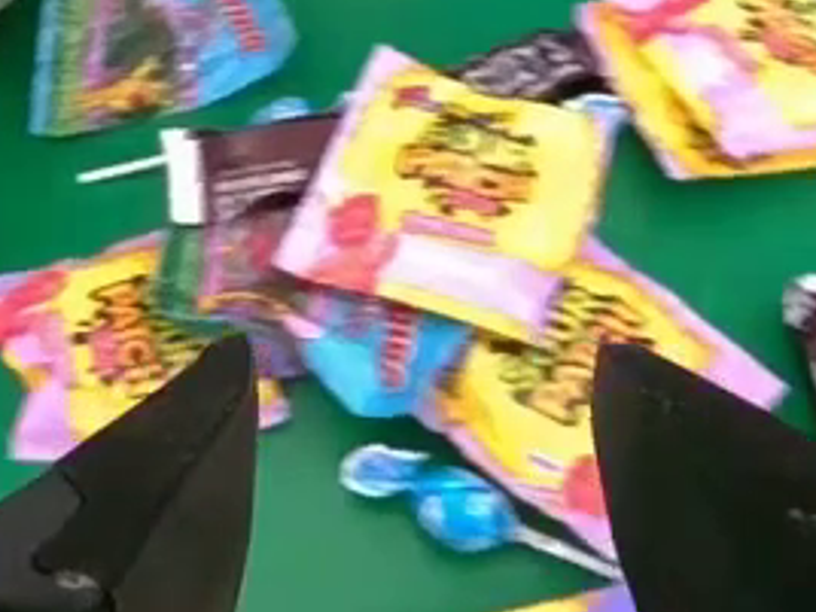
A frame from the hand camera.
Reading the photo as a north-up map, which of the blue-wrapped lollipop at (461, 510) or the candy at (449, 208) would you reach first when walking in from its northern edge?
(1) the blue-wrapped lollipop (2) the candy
(2) the candy
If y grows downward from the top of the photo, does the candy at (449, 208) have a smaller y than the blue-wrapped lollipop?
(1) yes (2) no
(1) yes
